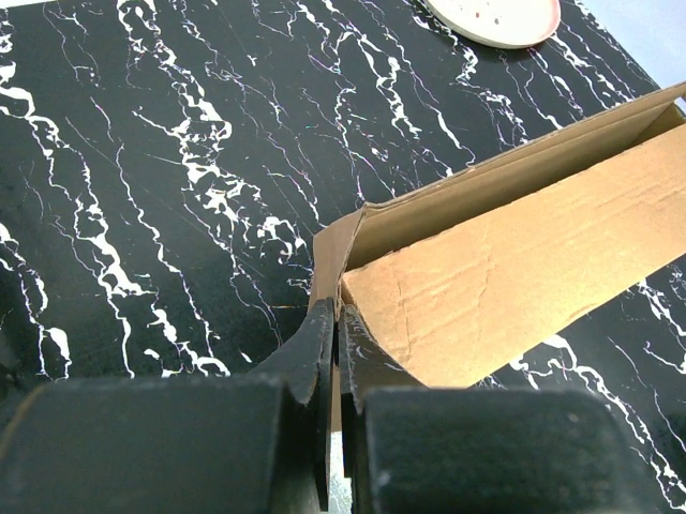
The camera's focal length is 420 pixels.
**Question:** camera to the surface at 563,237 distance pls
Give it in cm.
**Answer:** Approximately 19.4 centimetres

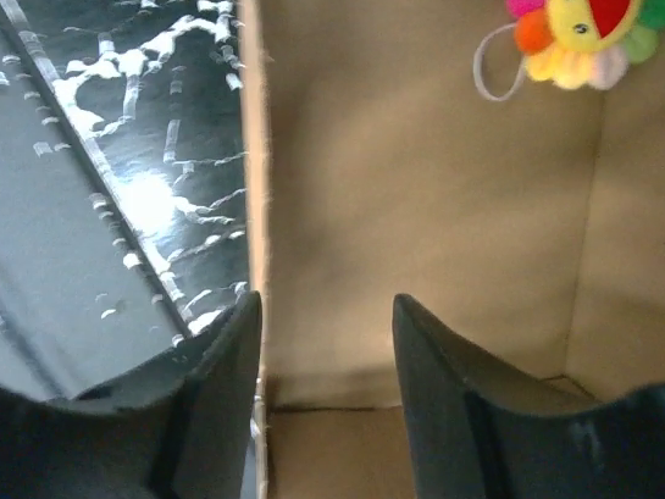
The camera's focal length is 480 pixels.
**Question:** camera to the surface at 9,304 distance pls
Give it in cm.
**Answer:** Approximately 19.8 centimetres

